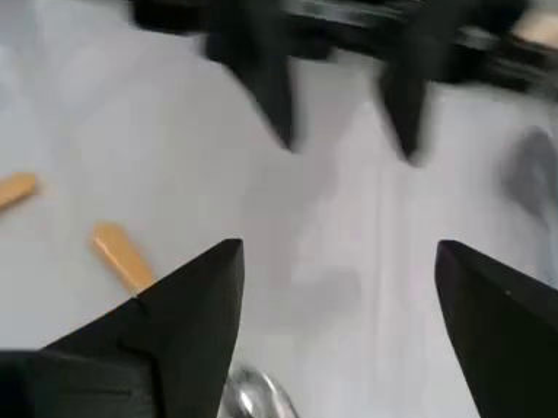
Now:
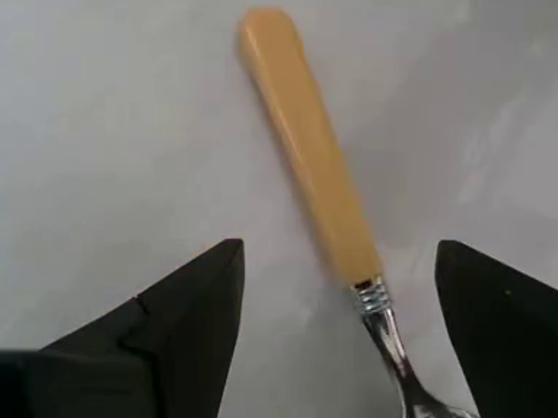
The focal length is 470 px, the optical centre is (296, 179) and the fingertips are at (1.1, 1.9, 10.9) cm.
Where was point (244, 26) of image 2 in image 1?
[92, 235]
